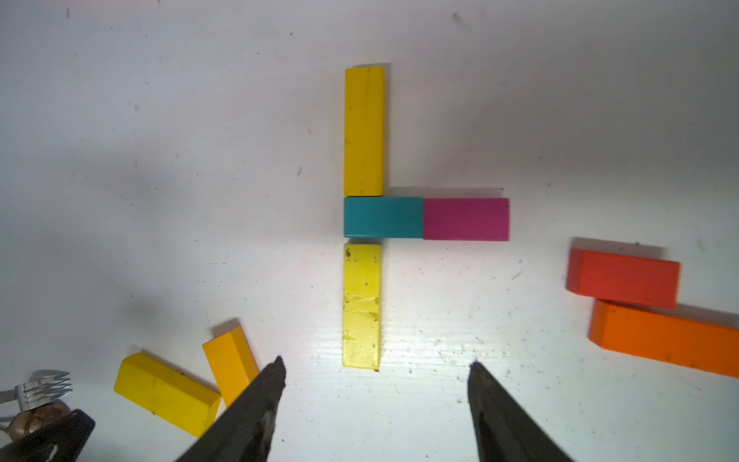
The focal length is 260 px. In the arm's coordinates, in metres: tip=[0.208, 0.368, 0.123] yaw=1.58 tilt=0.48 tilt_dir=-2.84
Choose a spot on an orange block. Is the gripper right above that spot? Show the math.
Orange block: at (664, 339)
Where the gripper would land: (391, 296)
Error right in the image ~ 0.183 m
Error up in the image ~ -0.017 m
Image right, in the arm's axes = (cos(yaw), sin(yaw)) = (cos(1.58), sin(1.58)) = (-0.009, 1.000)
Image up, in the arm's axes = (-sin(yaw), cos(yaw)) = (-1.000, -0.009)
Move = error right * image right + error up * image up = 0.183 * (-0.009, 1.000) + (-0.017) * (-1.000, -0.009) = (0.015, 0.183) m
Goal = tip + move = (0.208, 0.368) + (0.015, 0.183) = (0.223, 0.551) m
Distance to move = sqrt(0.015**2 + 0.183**2) = 0.184 m
Lined up (within 0.02 m)? 0.184 >= 0.02, so no
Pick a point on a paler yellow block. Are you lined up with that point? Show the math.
Paler yellow block: at (361, 306)
Where the gripper would land: (391, 296)
Error right in the image ~ -0.021 m
Error up in the image ~ -0.004 m
Image right, in the arm's axes = (cos(yaw), sin(yaw)) = (cos(1.58), sin(1.58)) = (-0.009, 1.000)
Image up, in the arm's axes = (-sin(yaw), cos(yaw)) = (-1.000, -0.009)
Move = error right * image right + error up * image up = -0.021 * (-0.009, 1.000) + (-0.004) * (-1.000, -0.009) = (0.004, -0.021) m
Goal = tip + move = (0.208, 0.368) + (0.004, -0.021) = (0.212, 0.347) m
Distance to move = sqrt(0.004**2 + (-0.021)**2) = 0.021 m
Lined up (within 0.02 m)? 0.021 >= 0.02, so no
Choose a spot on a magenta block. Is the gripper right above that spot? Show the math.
Magenta block: at (466, 219)
Where the gripper would land: (391, 296)
Error right in the image ~ 0.055 m
Error up in the image ~ 0.058 m
Image right, in the arm's axes = (cos(yaw), sin(yaw)) = (cos(1.58), sin(1.58)) = (-0.009, 1.000)
Image up, in the arm's axes = (-sin(yaw), cos(yaw)) = (-1.000, -0.009)
Move = error right * image right + error up * image up = 0.055 * (-0.009, 1.000) + 0.058 * (-1.000, -0.009) = (-0.058, 0.054) m
Goal = tip + move = (0.208, 0.368) + (-0.058, 0.054) = (0.150, 0.422) m
Distance to move = sqrt((-0.058)**2 + 0.054**2) = 0.079 m
Lined up (within 0.02 m)? 0.079 >= 0.02, so no
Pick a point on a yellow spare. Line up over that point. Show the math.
Yellow spare: at (168, 394)
Where the gripper would land: (391, 296)
Error right in the image ~ -0.188 m
Error up in the image ~ -0.082 m
Image right, in the arm's axes = (cos(yaw), sin(yaw)) = (cos(1.58), sin(1.58)) = (-0.009, 1.000)
Image up, in the arm's axes = (-sin(yaw), cos(yaw)) = (-1.000, -0.009)
Move = error right * image right + error up * image up = -0.188 * (-0.009, 1.000) + (-0.082) * (-1.000, -0.009) = (0.084, -0.187) m
Goal = tip + move = (0.208, 0.368) + (0.084, -0.187) = (0.292, 0.181) m
Distance to move = sqrt(0.084**2 + (-0.187)**2) = 0.205 m
Lined up to begin with (within 0.02 m)? 0.205 >= 0.02, so no
